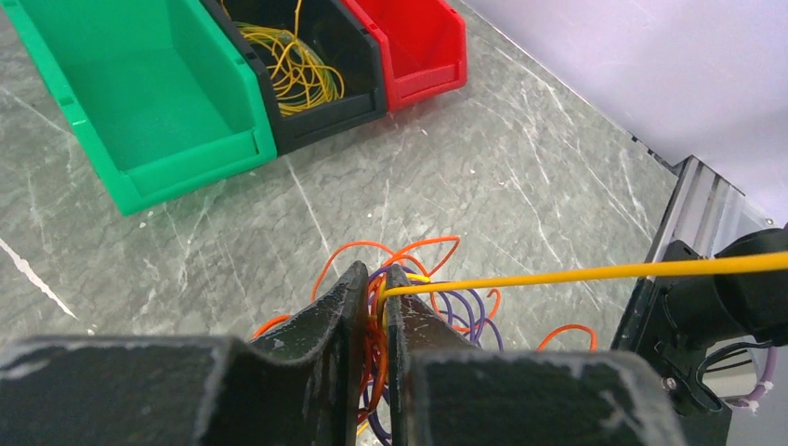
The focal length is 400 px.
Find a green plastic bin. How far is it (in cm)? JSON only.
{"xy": [149, 76], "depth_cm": 35.8}
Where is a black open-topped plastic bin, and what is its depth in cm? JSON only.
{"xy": [332, 32], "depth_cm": 38.8}
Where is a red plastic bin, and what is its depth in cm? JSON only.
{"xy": [417, 27], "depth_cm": 46.1}
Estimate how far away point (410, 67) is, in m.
0.477
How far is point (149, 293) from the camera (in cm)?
27.9
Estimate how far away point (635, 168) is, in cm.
52.9
